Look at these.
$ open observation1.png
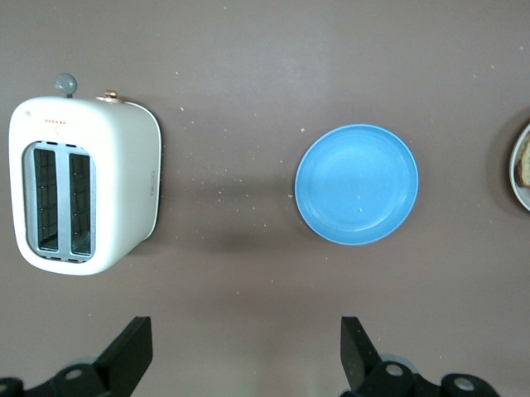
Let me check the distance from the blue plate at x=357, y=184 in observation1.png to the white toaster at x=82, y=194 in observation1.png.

around 16.0 inches

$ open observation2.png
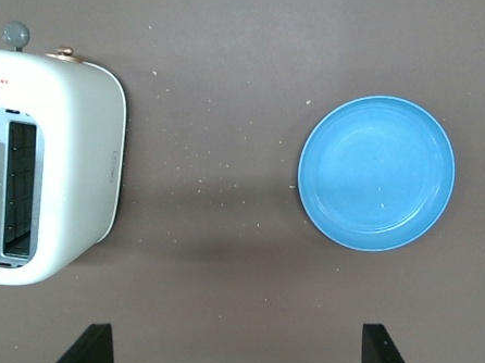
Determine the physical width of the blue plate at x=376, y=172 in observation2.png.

around 7.9 inches

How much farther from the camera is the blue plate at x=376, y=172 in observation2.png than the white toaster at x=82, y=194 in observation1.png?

5.2 inches

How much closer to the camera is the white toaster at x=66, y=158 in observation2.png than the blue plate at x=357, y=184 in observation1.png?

5.7 inches

